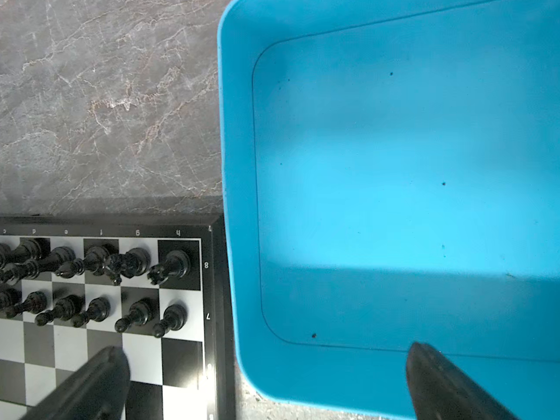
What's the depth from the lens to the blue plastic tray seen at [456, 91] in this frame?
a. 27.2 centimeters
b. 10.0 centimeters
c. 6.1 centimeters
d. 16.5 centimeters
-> d.
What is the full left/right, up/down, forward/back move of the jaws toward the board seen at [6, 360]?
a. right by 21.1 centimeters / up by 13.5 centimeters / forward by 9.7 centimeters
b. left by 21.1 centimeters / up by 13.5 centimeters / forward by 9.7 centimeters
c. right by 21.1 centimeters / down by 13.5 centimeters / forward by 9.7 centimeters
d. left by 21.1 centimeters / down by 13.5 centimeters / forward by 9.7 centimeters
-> d.
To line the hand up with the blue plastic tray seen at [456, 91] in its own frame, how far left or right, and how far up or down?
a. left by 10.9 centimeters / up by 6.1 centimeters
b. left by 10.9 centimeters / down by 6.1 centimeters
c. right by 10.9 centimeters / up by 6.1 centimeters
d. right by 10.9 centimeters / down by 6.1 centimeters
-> c.
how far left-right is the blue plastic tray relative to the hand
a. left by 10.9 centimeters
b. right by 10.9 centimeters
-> b.
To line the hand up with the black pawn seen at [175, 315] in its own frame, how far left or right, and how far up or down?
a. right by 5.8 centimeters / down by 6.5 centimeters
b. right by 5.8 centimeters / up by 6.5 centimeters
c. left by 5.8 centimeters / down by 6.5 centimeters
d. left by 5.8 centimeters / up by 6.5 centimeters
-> c.
